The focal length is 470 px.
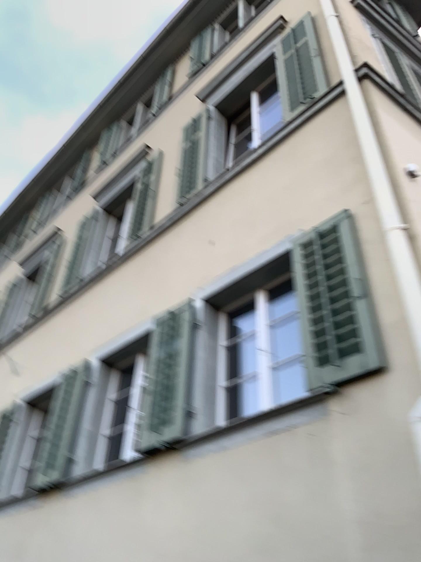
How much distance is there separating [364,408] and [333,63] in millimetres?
3011

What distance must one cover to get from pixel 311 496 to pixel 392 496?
436 mm

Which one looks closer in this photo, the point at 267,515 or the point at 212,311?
the point at 267,515

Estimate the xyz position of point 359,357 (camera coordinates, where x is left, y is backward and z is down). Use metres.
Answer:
(-0.80, -2.49, 0.44)

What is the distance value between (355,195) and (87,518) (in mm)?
3207

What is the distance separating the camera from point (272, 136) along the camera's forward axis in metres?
4.53

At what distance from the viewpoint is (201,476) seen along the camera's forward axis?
302 centimetres

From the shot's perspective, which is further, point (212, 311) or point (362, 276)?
point (212, 311)

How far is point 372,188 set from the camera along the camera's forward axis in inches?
116

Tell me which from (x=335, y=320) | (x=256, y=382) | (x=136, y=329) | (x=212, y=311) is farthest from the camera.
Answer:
(x=136, y=329)

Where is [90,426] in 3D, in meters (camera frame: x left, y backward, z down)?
(1.14, -4.46, 1.43)

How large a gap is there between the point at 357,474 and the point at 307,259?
1.45m

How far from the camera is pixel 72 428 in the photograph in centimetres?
450

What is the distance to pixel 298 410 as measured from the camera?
268cm

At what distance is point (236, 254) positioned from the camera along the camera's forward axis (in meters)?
4.00

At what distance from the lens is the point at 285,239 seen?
11.8 feet

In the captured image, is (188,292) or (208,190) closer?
(188,292)

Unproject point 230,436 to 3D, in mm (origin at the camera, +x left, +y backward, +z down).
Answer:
(-131, -2980, 1027)

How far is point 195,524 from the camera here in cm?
286

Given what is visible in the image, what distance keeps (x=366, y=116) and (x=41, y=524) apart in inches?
172

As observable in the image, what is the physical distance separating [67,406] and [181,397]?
1.77 metres

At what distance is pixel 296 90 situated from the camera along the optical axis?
469 cm

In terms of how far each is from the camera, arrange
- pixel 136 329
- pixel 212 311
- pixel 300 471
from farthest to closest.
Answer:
pixel 136 329 > pixel 212 311 > pixel 300 471
